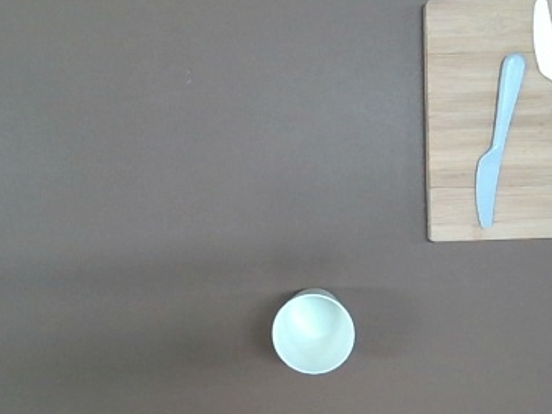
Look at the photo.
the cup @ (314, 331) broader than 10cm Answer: No
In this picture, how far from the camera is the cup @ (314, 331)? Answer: About 0.599m
